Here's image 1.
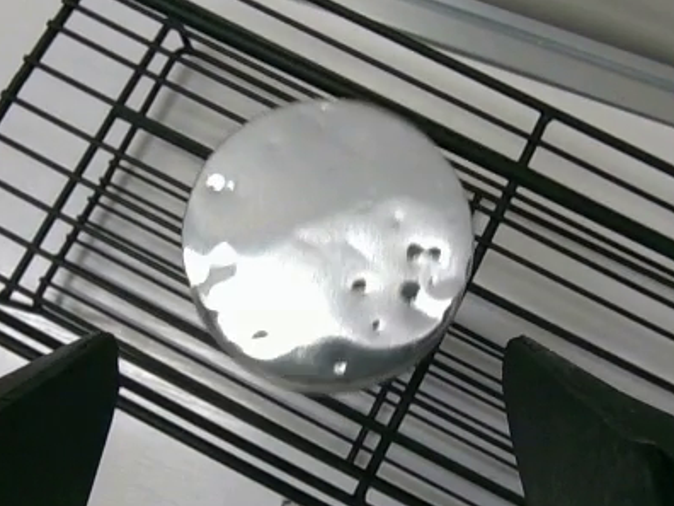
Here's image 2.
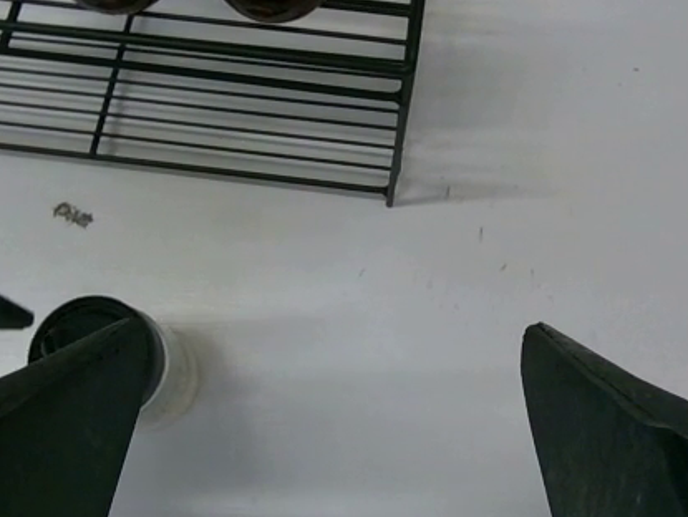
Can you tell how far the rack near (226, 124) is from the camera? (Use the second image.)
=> Roughly 472 millimeters.
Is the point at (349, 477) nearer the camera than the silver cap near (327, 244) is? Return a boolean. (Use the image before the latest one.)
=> False
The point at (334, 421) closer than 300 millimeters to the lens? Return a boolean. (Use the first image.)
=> False
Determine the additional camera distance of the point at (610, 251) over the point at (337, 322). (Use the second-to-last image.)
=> 300 millimeters.
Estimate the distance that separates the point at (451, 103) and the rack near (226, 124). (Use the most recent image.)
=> About 166 millimeters apart.
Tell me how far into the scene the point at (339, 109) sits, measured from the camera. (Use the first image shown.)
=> Maybe 135 millimeters.
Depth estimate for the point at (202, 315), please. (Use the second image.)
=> Its depth is about 435 millimeters.
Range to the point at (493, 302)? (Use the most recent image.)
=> Estimated at 436 millimeters.
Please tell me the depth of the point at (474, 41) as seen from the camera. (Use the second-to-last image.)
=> It's roughly 464 millimeters from the lens.
